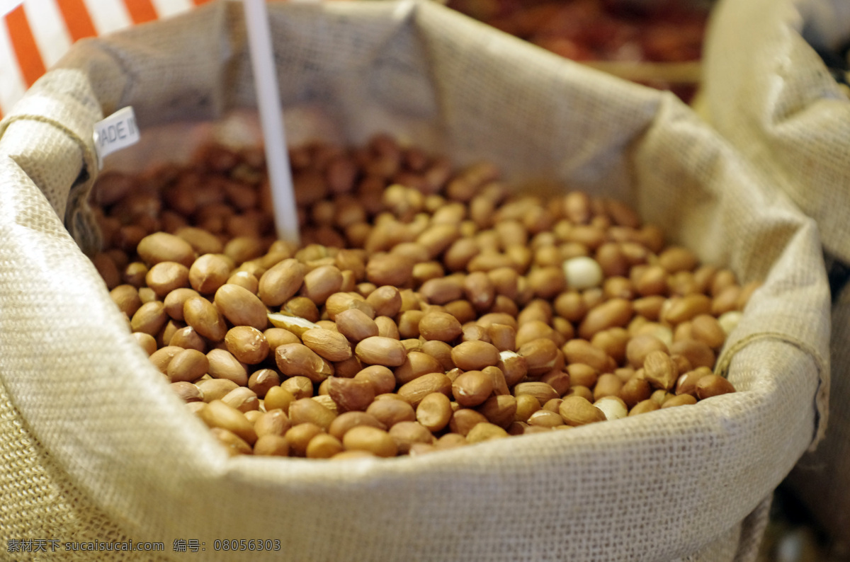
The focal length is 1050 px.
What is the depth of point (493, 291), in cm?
34.5
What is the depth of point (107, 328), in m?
0.261
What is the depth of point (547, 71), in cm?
37.9
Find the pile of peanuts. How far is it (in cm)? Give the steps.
Pixel: (404, 303)
Edges: (98, 267), (730, 328)
Size in the image = √((730 - 98)² + (328 - 267)²) = 635 px
Physical size ≈ 20.0 cm
Depth = focal length · physical size / size in the image = 1050 · 20.0 / 635 = 33.1 cm
